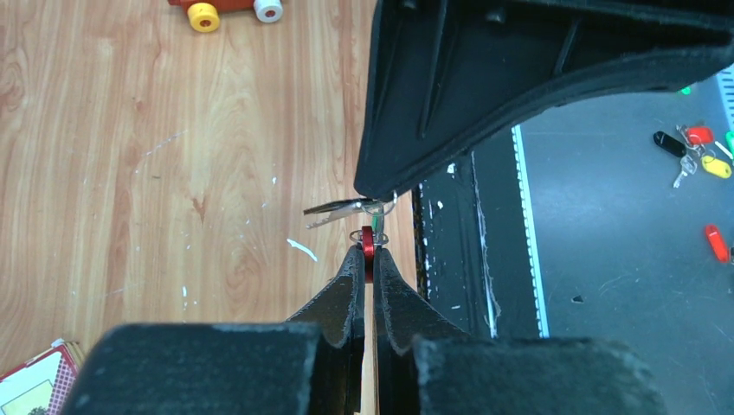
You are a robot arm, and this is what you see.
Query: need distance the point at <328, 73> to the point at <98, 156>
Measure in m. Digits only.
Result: 0.229
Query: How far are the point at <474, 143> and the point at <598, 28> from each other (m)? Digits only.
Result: 0.049
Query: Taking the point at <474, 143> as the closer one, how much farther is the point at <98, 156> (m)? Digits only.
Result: 0.192
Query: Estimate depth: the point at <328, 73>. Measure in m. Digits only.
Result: 0.394
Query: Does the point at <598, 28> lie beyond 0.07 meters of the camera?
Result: Yes
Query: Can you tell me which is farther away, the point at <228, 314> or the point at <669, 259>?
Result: point at <669, 259>
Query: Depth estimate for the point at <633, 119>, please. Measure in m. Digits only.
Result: 0.477
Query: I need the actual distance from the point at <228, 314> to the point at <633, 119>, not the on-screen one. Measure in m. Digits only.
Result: 0.528
